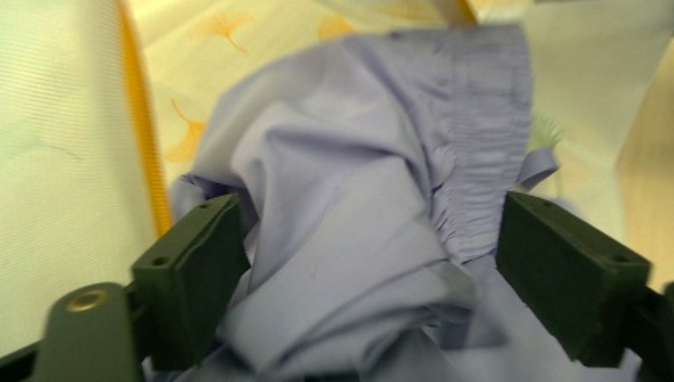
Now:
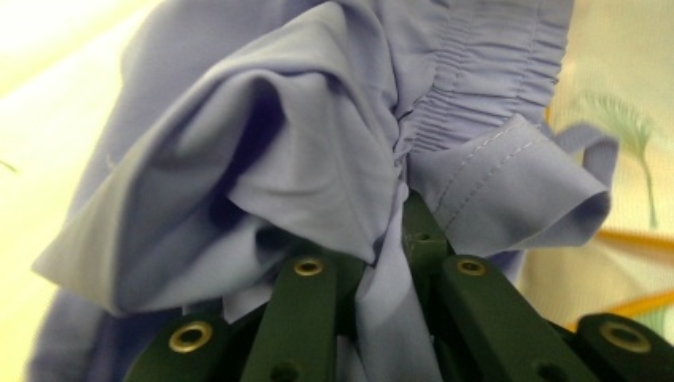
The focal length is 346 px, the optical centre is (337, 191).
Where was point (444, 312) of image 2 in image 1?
on the gripper
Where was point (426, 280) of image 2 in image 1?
on the gripper
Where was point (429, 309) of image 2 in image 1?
on the gripper
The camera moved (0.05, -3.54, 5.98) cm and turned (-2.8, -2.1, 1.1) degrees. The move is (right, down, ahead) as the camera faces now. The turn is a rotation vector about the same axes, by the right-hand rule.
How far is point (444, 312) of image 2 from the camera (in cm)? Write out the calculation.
Same point in image 1: it moves with the camera, so can't triangulate
Depth ~ 6.7 cm
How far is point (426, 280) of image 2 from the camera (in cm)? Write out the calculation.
Same point in image 1: it moves with the camera, so can't triangulate
Depth ~ 7.4 cm
